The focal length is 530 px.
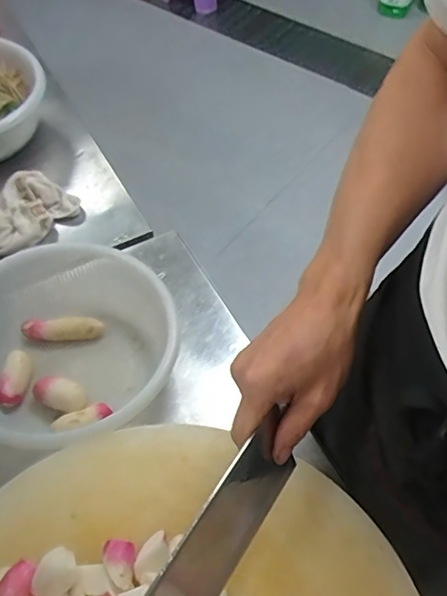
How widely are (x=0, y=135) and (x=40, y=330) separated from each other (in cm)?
31.1

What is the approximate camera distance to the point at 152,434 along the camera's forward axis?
19.74 inches

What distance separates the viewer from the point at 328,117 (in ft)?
7.49

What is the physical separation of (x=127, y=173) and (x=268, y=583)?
1.67 meters

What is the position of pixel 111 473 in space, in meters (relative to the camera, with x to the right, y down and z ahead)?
(-0.103, 0.162, 0.477)

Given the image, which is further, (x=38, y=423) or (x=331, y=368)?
(x=38, y=423)

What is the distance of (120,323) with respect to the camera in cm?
66.4

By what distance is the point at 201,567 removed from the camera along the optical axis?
36.6 cm

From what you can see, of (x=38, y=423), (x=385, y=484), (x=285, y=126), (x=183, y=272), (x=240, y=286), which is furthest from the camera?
(x=285, y=126)

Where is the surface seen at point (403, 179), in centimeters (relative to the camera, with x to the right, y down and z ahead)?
(13.9, -9.1, 42.4)

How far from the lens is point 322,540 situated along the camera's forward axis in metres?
0.44

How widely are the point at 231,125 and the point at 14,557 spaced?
6.484 ft

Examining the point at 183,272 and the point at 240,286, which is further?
the point at 240,286

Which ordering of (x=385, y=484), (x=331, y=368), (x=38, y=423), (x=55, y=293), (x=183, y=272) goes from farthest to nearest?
(x=183, y=272) → (x=55, y=293) → (x=38, y=423) → (x=385, y=484) → (x=331, y=368)

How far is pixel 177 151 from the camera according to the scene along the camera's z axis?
6.713ft

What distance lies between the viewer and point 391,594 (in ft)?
1.38

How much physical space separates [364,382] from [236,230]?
54.82 inches

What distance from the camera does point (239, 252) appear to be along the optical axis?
1781 mm

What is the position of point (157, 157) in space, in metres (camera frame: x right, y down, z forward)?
(-0.238, -0.502, 1.987)

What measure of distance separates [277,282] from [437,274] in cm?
151.7

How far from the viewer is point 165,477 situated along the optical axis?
0.48 m

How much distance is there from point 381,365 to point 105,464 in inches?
10.37
